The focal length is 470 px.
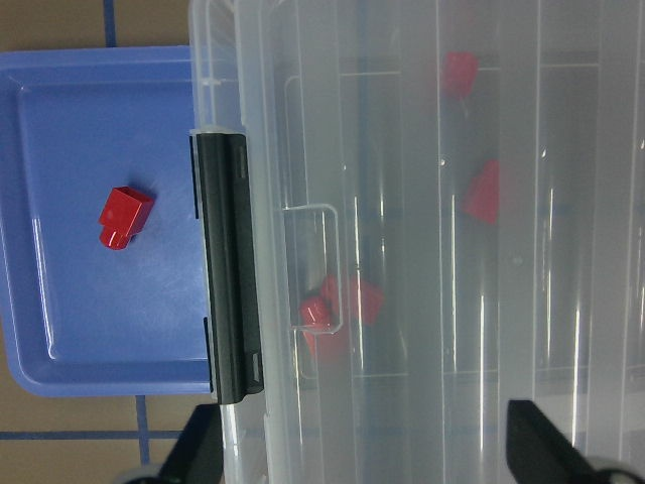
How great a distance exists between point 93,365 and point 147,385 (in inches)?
2.65

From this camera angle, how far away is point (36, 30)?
1.454ft

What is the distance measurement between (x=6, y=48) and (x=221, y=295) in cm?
35.7

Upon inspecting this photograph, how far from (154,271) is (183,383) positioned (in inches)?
4.61

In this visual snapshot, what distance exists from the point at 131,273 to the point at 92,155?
0.12m

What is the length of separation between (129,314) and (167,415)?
0.12m

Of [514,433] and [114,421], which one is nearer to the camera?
[514,433]

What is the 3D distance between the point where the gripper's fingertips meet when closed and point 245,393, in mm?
173

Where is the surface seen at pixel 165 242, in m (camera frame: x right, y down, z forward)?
(-0.161, -0.001, 0.472)

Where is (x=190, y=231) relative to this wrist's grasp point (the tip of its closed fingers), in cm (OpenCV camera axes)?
(-14.8, -7.0, 31.0)

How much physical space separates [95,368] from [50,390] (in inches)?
1.78

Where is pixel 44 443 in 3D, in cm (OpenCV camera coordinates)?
(-30.6, 21.7, 50.8)

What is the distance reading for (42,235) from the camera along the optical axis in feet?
1.55

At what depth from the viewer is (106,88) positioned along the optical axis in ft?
1.47

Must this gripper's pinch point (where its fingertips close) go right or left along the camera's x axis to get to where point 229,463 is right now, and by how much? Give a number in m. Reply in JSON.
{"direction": "left", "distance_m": 0.077}

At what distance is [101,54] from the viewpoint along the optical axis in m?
0.42

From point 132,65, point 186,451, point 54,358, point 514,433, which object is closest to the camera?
point 186,451

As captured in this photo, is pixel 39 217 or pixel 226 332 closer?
pixel 226 332

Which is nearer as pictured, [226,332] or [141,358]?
[226,332]

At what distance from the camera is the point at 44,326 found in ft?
1.59

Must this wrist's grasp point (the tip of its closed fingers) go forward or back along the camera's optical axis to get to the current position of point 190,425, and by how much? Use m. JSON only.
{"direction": "back", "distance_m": 0.030}

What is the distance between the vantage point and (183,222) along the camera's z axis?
469 millimetres

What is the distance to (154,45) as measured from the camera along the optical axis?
0.44 meters

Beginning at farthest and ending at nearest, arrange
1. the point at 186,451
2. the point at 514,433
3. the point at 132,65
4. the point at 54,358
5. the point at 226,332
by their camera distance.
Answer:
the point at 54,358
the point at 132,65
the point at 226,332
the point at 514,433
the point at 186,451

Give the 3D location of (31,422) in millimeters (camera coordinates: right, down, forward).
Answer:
(-318, 194, 504)

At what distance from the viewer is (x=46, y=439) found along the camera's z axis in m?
0.51

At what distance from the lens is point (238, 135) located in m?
0.29
